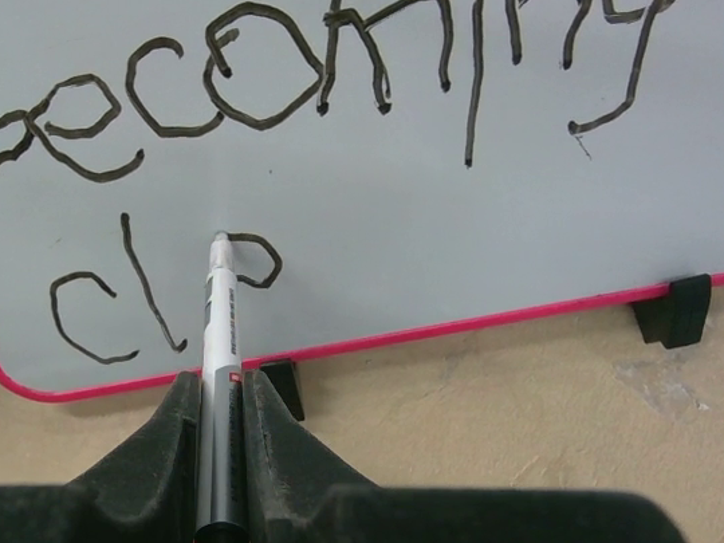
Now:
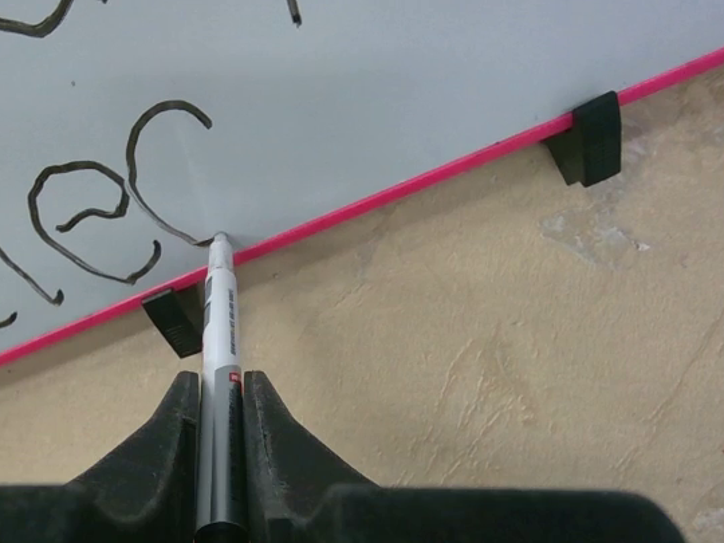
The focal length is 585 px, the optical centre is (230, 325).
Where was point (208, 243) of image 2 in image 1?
[329, 327]
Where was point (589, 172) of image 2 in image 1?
[673, 336]
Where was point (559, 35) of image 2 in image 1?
[671, 218]
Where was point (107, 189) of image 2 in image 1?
[263, 262]
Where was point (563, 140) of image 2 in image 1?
[652, 305]
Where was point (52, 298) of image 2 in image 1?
[176, 345]
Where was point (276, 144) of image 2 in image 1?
[417, 255]
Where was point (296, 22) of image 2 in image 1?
[467, 164]
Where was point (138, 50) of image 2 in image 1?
[334, 157]
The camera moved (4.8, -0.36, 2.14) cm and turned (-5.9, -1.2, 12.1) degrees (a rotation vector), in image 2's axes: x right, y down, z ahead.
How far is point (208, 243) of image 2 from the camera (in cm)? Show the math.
Match in image 1: (329, 327)
Lens distortion: small
With the camera's turn undone = (329, 327) rotated by (5.9, 1.2, -12.1) degrees = (334, 245)
Parallax in x = 334 − 208 = 126 px
Pixels from centre = 334 − 230 = 104 px
Depth = (focal length × move right − pixels from centre × move ahead) / parallax = (585 × 4.8 − 104 × 2.14) / 126 = (2808 − 222.56) / 126 = 2585.44 / 126 = 20.5 cm
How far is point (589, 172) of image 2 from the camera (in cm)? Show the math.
Match in image 1: (673, 336)
Lens distortion: too large to triangulate
Estimated depth ≈ 19.7 cm
